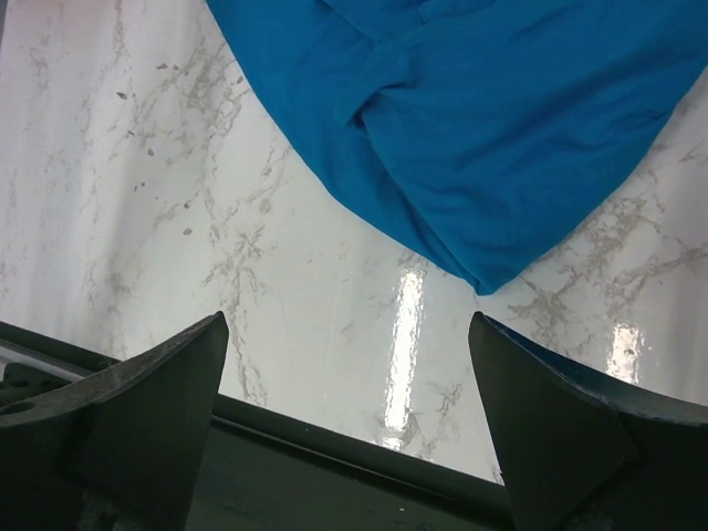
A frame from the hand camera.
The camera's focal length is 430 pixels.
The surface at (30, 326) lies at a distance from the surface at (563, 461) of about 614 mm.
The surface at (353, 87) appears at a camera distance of 286 mm.
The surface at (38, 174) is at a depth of 538 mm.
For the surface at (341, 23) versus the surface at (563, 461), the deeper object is the surface at (341, 23).
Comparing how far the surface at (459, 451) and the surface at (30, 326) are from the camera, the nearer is the surface at (459, 451).
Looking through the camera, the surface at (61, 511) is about 68 mm away.
